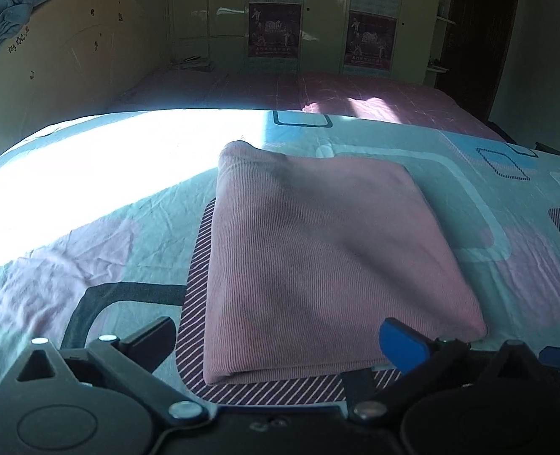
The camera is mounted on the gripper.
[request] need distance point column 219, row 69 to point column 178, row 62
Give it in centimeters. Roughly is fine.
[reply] About 35 centimetres.
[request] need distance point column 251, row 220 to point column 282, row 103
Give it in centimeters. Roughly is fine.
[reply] About 132 centimetres.
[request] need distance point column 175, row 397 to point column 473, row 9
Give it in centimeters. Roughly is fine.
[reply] About 368 centimetres.
